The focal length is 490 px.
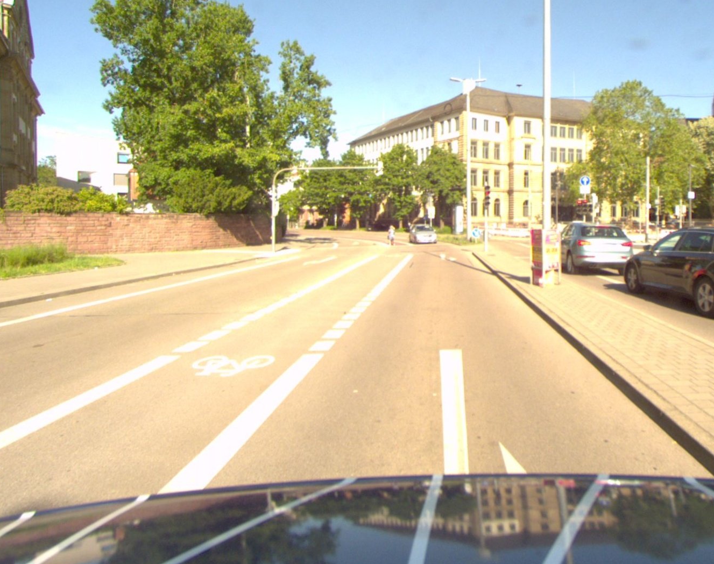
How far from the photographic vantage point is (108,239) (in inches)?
1107

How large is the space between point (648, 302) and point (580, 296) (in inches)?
57.1

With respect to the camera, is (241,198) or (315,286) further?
(241,198)

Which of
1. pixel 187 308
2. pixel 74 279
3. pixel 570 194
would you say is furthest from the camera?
pixel 570 194

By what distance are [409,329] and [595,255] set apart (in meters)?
7.73

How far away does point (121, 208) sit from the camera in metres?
28.3

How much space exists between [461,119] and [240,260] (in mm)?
58165

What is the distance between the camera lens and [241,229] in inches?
1435

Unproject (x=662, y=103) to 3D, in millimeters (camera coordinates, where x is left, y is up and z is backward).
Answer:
(-39740, 23019, -55882)

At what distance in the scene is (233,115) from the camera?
3245cm

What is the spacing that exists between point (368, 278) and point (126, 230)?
18.2m

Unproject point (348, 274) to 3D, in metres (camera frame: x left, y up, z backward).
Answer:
(0.13, 0.31, -17.30)

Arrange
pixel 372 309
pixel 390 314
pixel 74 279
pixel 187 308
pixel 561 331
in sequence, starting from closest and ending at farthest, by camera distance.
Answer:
pixel 561 331, pixel 390 314, pixel 372 309, pixel 187 308, pixel 74 279

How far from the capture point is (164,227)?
100 ft

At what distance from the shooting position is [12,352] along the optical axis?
8.16 meters

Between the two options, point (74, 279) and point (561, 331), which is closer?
point (561, 331)

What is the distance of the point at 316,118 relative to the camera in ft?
114

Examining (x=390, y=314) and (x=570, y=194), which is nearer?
(x=390, y=314)

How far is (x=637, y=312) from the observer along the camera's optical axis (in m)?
8.24

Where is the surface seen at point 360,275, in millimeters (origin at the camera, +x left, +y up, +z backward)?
(-293, 272, -16915)

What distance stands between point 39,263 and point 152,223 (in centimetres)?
1107

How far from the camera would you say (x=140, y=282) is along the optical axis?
16.7 m

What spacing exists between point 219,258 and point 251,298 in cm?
1407
